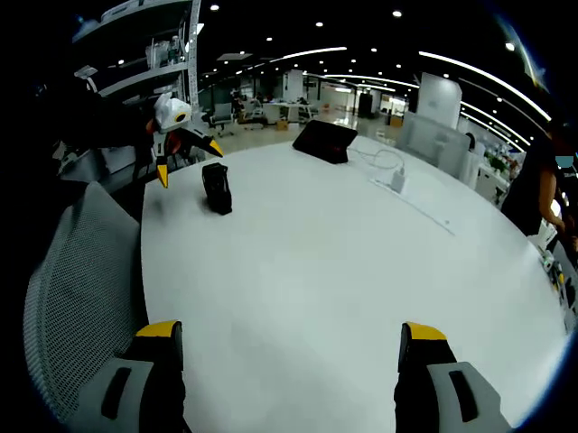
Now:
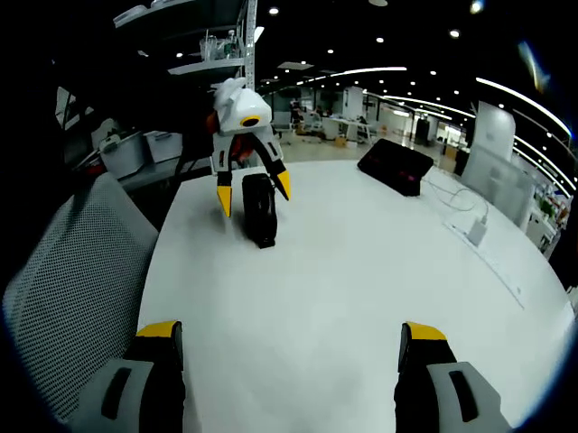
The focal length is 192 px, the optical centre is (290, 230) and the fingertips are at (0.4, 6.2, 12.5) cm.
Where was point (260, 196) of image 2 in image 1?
[215, 178]
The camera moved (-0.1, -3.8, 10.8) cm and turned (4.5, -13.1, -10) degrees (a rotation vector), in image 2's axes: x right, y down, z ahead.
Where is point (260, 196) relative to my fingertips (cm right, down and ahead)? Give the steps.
Same point in image 1: (215, 178)
Lens distortion: too large to triangulate
Depth: about 26.4 cm
Right of the camera: about -4.3 cm
Down from the camera: about -4.8 cm
From the fingertips = (right, down, depth) - fingertips = (-4.3, -4.8, 26.4) - (0.4, 6.2, 12.5) = (-4.7, -11.0, 13.9) cm
Between the fingers? no
